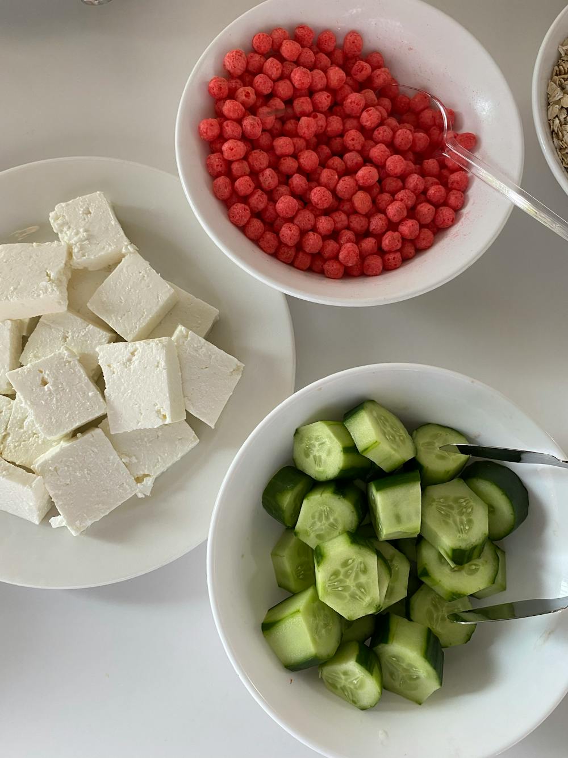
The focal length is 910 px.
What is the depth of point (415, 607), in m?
0.48
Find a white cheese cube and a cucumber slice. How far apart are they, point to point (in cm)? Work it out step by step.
White cheese cube: at (85, 479), depth ≈ 52.5 cm
Cucumber slice: at (408, 657), depth ≈ 45.8 cm
Gap across the image ≈ 19.6 cm
Depth gap = 52.5 − 45.8 = 6.7 cm
Distance = √(gap across the image² + depth gap²) = √(19.6² + 6.7²) = 20.7 cm
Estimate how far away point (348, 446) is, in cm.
46.5
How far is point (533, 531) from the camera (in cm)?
48.4
